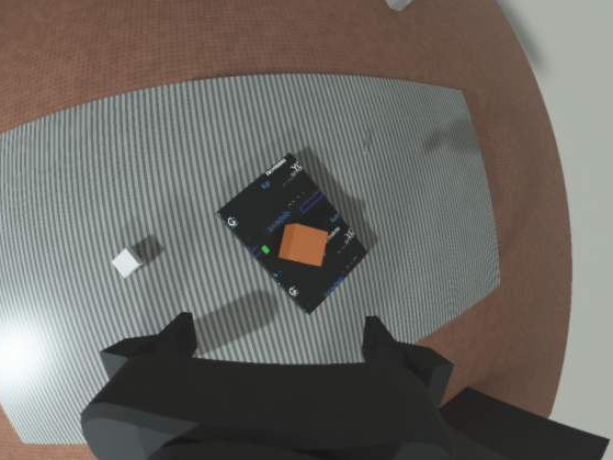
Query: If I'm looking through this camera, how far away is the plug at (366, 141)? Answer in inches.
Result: Approximately 19.6 inches.
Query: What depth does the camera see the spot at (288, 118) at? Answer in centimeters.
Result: About 44.9 centimeters from the camera.
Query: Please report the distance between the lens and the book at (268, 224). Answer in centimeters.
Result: Its depth is about 39.7 centimeters.
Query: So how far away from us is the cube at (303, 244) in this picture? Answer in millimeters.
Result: Approximately 365 millimeters.
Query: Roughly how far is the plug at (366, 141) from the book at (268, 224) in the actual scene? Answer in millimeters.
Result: Around 252 millimeters.
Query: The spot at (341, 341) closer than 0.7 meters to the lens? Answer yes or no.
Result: Yes
